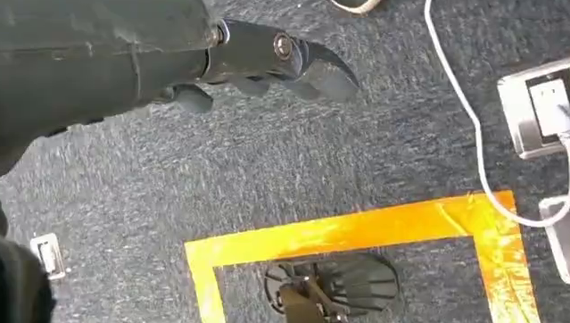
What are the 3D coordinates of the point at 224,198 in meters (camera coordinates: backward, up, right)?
(-0.658, -0.065, -0.106)

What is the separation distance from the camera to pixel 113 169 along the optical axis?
0.751 m

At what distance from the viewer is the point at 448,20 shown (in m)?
0.508

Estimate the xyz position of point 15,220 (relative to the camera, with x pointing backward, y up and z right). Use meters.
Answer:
(-0.889, -0.145, -0.660)

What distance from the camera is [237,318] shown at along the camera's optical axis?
668mm

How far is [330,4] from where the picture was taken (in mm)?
563

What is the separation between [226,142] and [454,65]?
359 millimetres

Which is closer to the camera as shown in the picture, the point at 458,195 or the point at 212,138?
the point at 458,195

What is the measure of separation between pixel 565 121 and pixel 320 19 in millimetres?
338

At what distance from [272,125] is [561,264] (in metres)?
0.421

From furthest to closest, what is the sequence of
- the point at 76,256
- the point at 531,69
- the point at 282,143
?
the point at 76,256
the point at 282,143
the point at 531,69

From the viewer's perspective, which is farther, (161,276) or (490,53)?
(161,276)

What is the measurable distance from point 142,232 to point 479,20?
66.0cm

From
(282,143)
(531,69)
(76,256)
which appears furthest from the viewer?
(76,256)

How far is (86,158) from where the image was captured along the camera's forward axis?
0.776 m

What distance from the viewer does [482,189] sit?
50.3 centimetres

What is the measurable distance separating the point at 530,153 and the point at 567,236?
10.6 centimetres

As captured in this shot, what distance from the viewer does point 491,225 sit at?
499 millimetres

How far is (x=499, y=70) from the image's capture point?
0.490 m

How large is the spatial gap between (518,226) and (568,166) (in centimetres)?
8.9

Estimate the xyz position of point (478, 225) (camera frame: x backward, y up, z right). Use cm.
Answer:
(-50.5, -8.3, 25.1)

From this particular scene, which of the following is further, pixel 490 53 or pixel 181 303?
pixel 181 303

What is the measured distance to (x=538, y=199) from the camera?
18.83 inches
